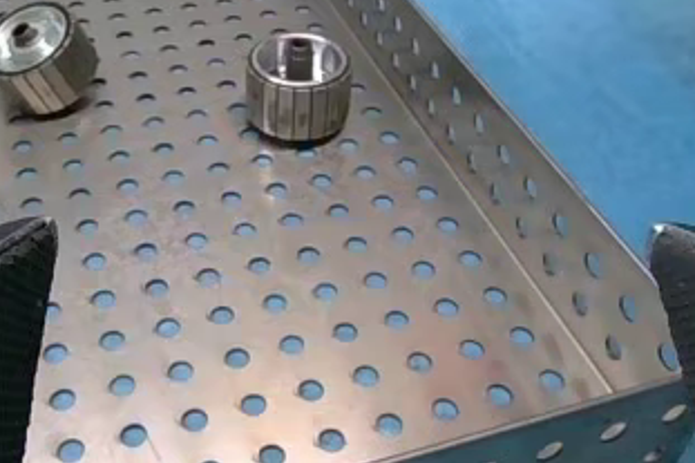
Judging by the image, how wide do you think the metal roller @ (296, 74) is, in cm? Just the number. -> 3.2
what is distance of the metal roller @ (296, 74) to the camera
(Unit: cm) Just the number. -> 28.1
